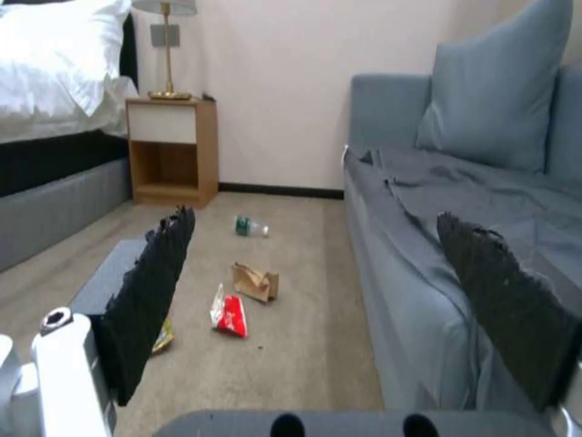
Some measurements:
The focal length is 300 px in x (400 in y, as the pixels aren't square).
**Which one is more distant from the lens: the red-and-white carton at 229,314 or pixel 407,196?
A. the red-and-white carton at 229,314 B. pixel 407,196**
A.

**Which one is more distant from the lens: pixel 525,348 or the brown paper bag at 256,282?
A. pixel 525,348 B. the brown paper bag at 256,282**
B.

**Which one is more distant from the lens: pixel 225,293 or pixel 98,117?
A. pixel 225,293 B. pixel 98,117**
B.

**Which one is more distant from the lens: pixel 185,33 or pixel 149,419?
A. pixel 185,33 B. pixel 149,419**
A.

